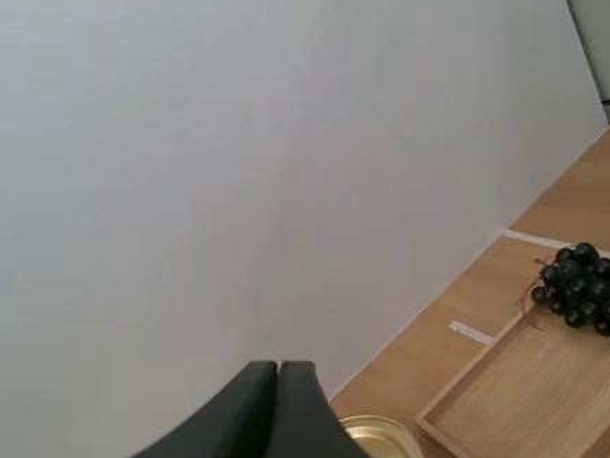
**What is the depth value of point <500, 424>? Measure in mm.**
497 millimetres

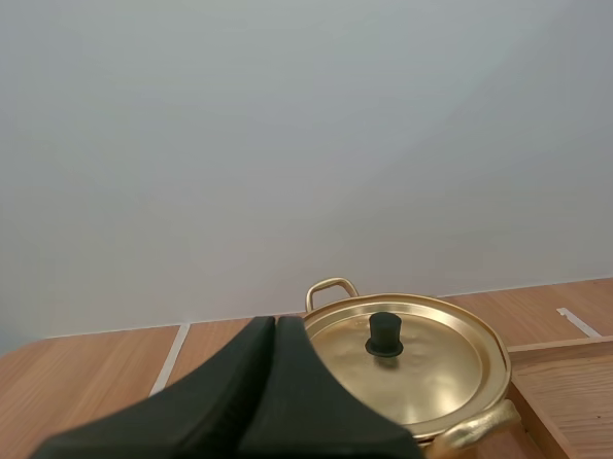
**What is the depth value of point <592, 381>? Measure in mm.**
328 millimetres

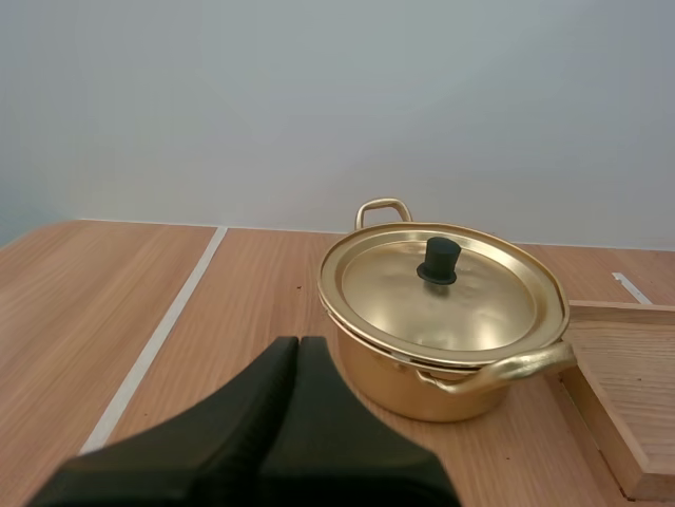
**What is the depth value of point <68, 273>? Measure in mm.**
401 millimetres

